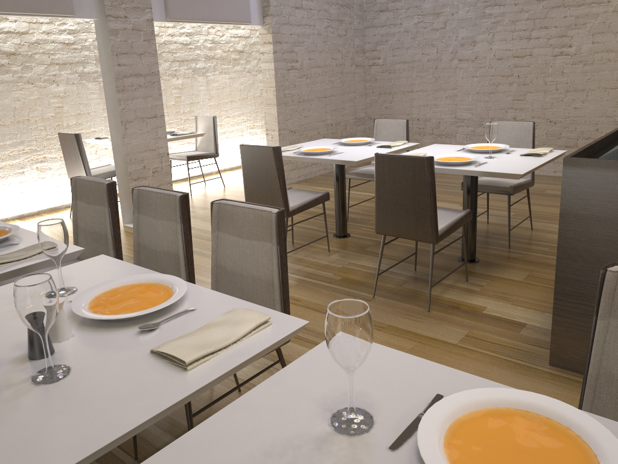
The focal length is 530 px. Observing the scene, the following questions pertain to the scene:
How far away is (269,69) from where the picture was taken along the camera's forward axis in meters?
6.45

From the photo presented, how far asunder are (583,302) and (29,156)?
5.53 meters

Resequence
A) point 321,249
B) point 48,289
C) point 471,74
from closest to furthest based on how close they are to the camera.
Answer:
1. point 48,289
2. point 321,249
3. point 471,74

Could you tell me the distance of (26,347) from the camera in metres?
1.33

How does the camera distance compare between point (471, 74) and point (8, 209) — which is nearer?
point (8, 209)

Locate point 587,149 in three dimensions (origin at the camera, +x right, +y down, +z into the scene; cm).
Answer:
(130, -28, 250)

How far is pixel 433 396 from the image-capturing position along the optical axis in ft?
3.45

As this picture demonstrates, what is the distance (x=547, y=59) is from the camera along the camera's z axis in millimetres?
6265

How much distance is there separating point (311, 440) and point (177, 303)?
0.73 metres

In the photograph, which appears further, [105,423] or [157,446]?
[157,446]

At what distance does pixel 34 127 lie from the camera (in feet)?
19.0

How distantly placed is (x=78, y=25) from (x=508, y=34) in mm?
5034

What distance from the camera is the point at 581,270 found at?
2.32 m

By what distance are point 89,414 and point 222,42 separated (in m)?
7.20

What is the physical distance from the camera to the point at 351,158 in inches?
152

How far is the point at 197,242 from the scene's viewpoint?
463 cm

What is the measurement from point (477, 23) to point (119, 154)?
4577 millimetres

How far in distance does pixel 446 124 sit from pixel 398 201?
448 centimetres

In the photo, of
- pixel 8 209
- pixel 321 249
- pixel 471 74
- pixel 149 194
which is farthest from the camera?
pixel 471 74

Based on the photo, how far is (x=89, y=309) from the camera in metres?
1.49

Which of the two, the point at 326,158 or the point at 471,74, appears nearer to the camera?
the point at 326,158

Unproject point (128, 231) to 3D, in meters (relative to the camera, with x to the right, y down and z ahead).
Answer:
(-1.71, 0.20, 5.09)

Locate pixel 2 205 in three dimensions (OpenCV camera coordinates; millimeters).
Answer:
(-3223, -40, 5626)
